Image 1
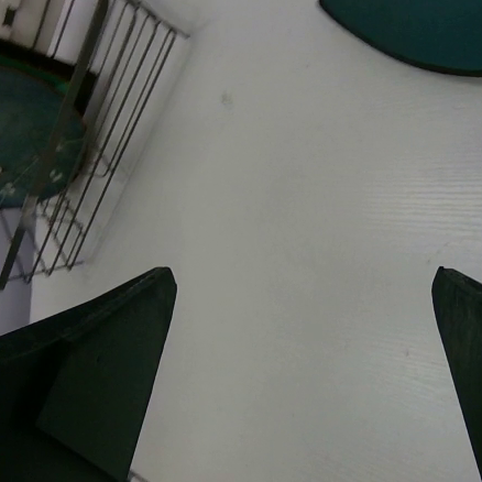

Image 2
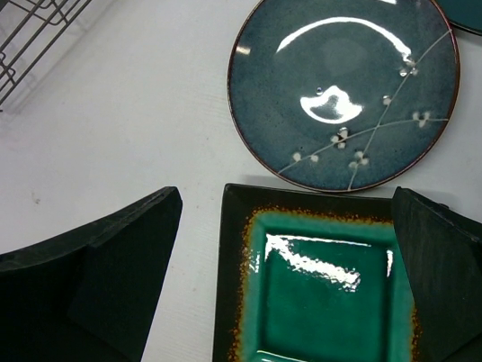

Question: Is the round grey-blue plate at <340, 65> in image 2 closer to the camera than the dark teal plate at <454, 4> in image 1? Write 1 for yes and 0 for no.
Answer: 0

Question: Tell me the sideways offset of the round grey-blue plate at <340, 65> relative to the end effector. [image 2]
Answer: 53 mm right.

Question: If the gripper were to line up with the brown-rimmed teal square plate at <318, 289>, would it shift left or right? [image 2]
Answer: Right.

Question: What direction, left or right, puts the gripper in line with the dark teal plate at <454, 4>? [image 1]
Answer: Right.

